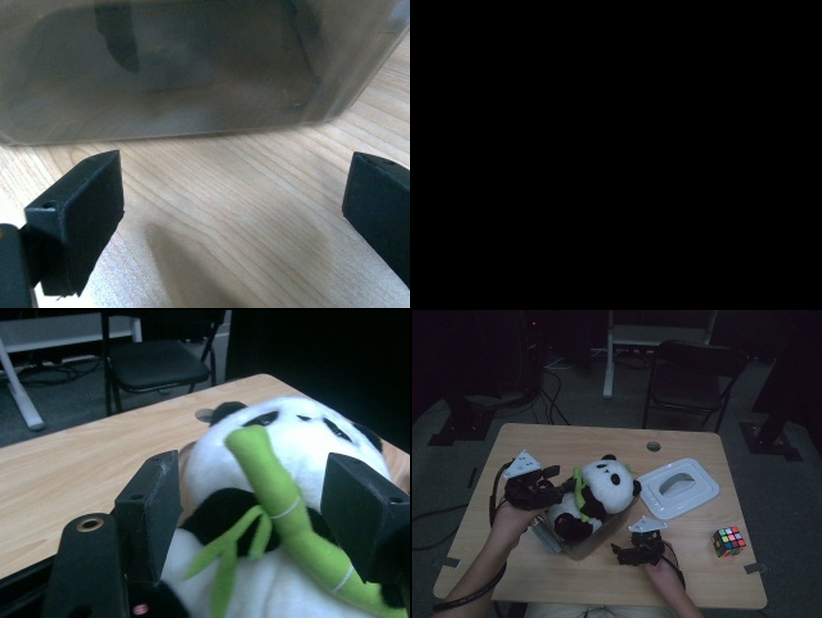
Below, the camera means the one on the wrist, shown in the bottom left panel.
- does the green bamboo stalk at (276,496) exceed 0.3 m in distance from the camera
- no
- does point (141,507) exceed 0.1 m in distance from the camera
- no
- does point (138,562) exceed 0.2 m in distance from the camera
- no
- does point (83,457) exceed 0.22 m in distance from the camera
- yes
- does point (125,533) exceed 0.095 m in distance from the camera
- no
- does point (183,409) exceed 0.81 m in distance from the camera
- no
